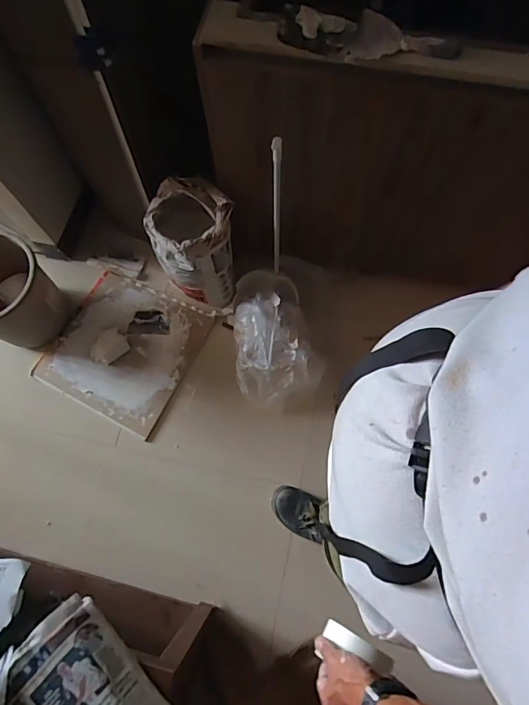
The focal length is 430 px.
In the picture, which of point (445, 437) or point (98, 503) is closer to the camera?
point (445, 437)

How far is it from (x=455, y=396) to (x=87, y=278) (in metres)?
1.523

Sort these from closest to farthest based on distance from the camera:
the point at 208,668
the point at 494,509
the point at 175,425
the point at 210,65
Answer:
1. the point at 494,509
2. the point at 210,65
3. the point at 208,668
4. the point at 175,425

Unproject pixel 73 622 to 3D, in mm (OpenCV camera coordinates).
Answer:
(-335, 474, 785)

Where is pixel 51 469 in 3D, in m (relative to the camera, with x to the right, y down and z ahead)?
(-0.652, 0.358, 1.358)

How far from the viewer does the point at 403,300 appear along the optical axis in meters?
1.341

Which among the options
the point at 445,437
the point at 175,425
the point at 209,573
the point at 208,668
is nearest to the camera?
the point at 445,437

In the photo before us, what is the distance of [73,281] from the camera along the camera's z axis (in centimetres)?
153.4

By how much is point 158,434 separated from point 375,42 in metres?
1.154

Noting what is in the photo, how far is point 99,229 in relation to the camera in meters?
1.527

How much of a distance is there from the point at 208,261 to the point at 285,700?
1.157 meters

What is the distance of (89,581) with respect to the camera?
1200mm

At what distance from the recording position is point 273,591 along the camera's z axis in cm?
124.7

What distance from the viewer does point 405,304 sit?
4.399ft

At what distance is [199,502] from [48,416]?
1.840 ft

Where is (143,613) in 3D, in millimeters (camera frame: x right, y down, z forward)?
(-318, 685, 1170)

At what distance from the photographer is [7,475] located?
1363 millimetres

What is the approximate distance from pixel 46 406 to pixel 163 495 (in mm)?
485

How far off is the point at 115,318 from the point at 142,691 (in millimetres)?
1049

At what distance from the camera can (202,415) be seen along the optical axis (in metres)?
1.400

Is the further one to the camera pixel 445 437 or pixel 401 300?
pixel 401 300

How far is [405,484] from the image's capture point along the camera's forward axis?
0.302 metres
